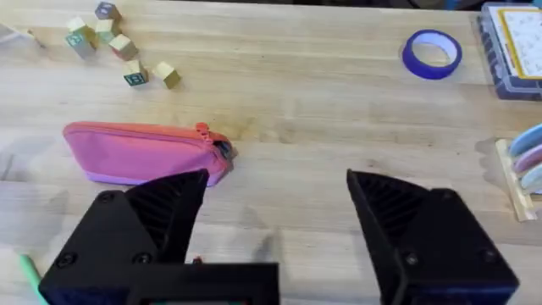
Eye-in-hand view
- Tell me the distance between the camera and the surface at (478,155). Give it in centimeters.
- 49cm
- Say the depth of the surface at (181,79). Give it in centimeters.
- 56cm
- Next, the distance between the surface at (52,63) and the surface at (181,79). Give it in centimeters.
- 25cm
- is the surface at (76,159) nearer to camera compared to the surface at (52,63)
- yes
